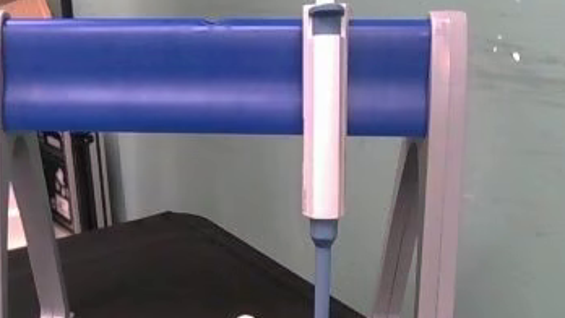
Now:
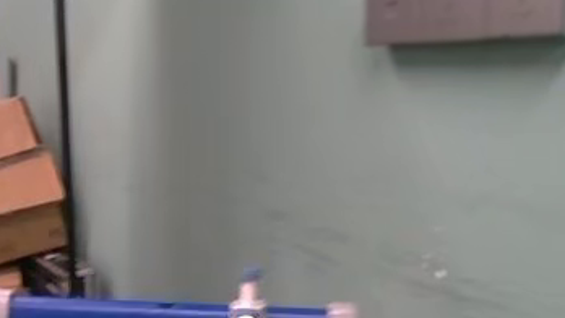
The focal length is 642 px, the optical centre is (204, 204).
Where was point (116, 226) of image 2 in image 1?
hidden
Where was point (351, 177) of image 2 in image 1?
out of view
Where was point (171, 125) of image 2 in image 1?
out of view
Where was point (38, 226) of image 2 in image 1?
hidden
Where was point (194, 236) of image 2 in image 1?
hidden
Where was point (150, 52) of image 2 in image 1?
out of view
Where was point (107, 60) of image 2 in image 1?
out of view
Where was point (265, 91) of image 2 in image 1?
out of view
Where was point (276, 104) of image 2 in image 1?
out of view
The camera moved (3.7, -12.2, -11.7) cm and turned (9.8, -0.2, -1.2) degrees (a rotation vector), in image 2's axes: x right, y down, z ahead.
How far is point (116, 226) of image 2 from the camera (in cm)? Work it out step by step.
Same point in image 1: hidden, so can't triangulate
Depth by eye: about 167.5 cm
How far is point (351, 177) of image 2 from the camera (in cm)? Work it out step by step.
Same point in image 1: out of view, so can't triangulate
Depth by eye: about 92.8 cm
